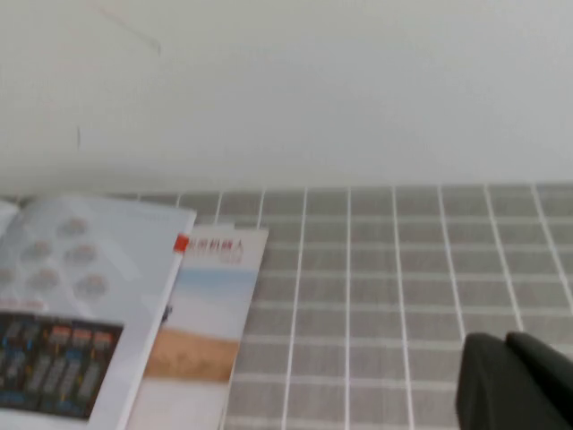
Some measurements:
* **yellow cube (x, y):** Not visible
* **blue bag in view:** No
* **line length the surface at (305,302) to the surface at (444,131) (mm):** 220
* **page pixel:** (72,296)
